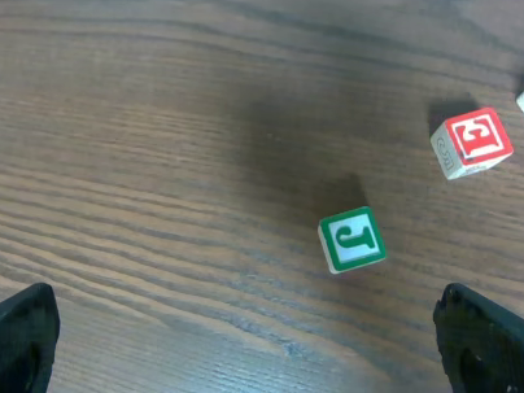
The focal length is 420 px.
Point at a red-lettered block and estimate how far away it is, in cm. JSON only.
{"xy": [471, 144], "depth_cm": 24.0}
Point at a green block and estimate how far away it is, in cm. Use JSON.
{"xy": [348, 230], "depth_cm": 23.5}
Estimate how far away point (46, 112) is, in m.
0.32
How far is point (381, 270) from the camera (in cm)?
25.4
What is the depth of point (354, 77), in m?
0.29
